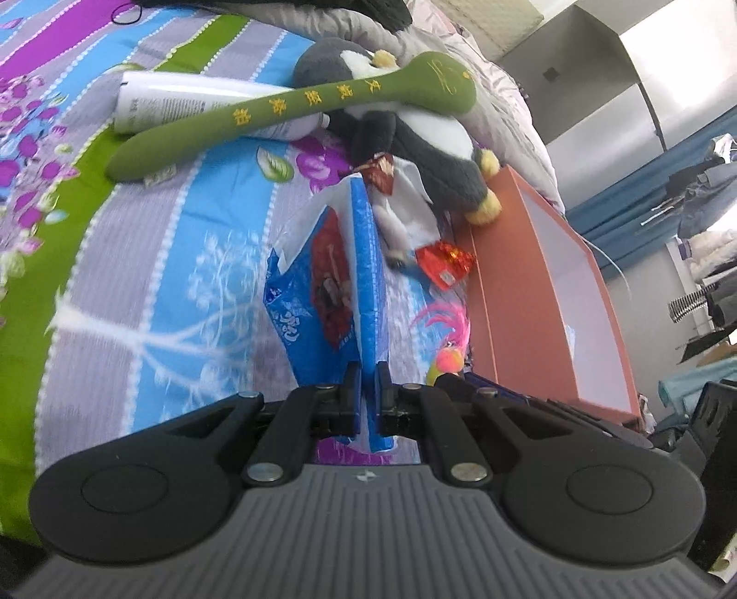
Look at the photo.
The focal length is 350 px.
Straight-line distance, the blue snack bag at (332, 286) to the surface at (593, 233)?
about 2595 mm
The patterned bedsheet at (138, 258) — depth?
about 205 mm
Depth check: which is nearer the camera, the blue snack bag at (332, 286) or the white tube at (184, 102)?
the blue snack bag
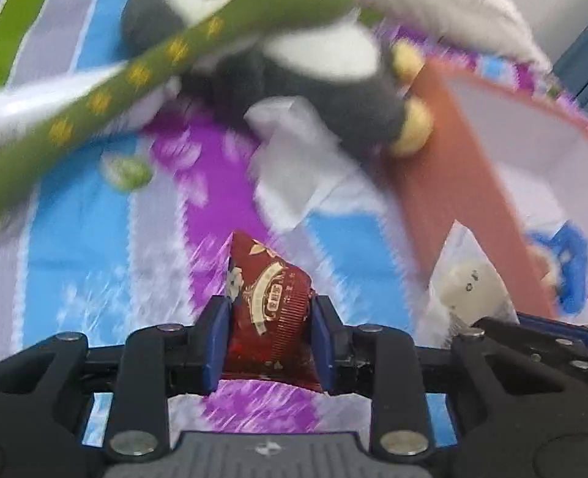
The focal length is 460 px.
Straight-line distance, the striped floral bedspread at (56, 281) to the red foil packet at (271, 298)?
about 206 mm
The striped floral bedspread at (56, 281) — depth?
about 285 mm
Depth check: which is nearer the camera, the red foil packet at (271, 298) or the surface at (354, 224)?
the red foil packet at (271, 298)
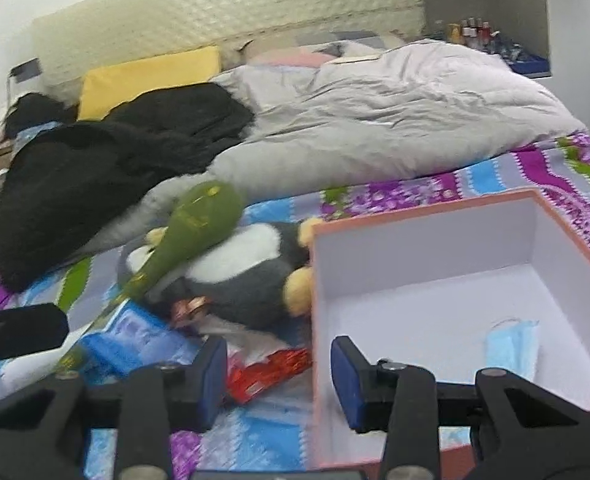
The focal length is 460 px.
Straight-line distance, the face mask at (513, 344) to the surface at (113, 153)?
about 741 mm
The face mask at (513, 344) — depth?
about 440 mm
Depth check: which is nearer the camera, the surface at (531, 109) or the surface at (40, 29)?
the surface at (531, 109)
